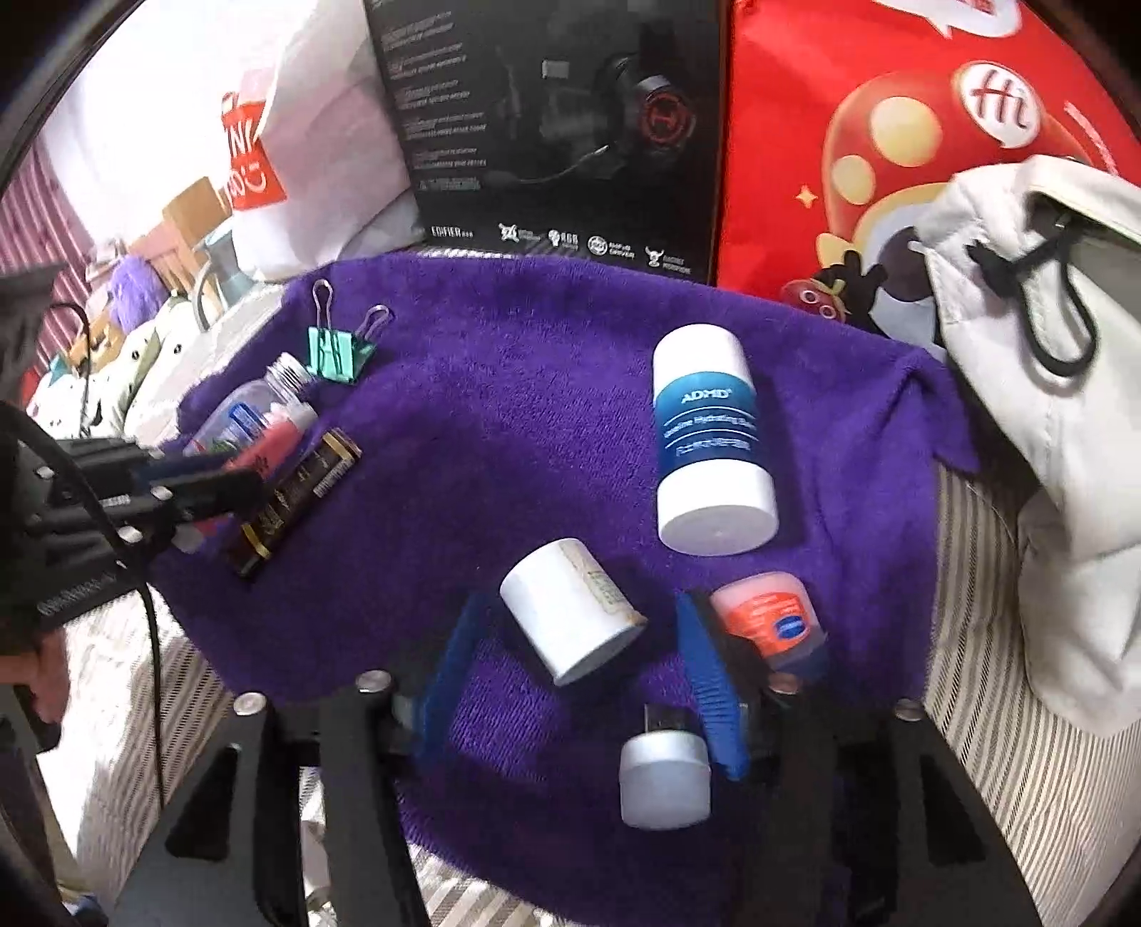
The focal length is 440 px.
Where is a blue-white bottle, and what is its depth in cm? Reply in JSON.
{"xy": [705, 441], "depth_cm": 12.0}
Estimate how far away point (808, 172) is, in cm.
12.2
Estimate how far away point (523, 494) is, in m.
0.156
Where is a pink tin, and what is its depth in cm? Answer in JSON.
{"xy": [770, 617], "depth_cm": 10.6}
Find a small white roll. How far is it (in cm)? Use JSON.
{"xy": [571, 617], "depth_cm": 10.5}
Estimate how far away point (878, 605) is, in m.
0.106
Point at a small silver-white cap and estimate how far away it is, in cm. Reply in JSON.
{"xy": [664, 776], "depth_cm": 8.6}
